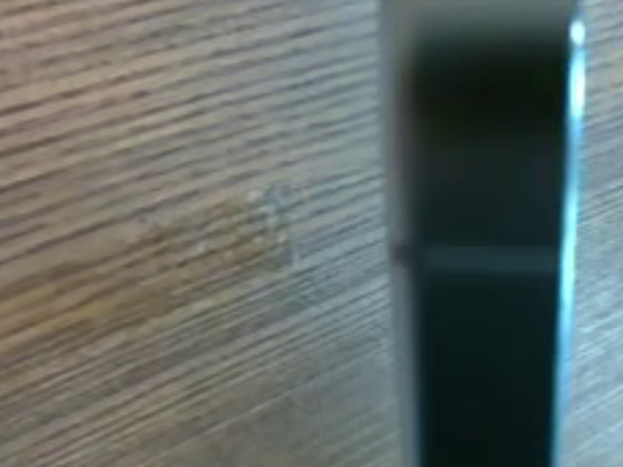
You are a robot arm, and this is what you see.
What depth would a depth sensor at the camera report for the surface at (203, 178) (cm)?
16.4 centimeters.
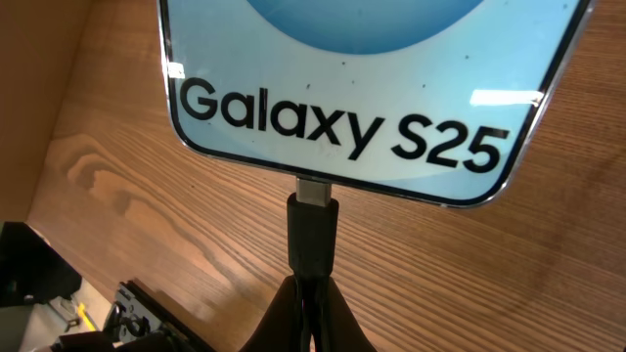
What depth would a depth sensor at the camera report for the surface at (55, 21) (cm)?
63.5 centimeters.
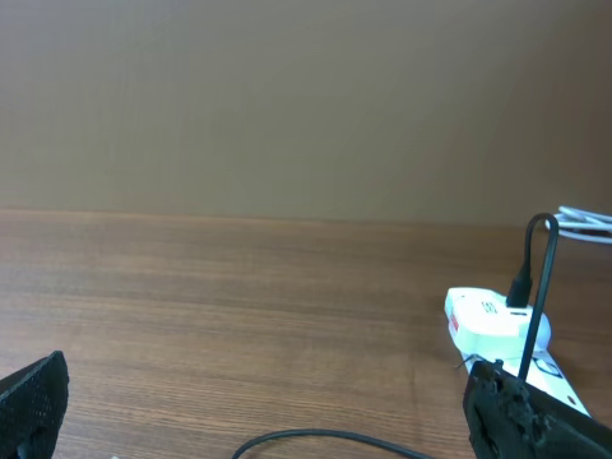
What depth would a depth sensor at the camera report for the surface at (546, 74) (cm)?
54.4 centimeters.
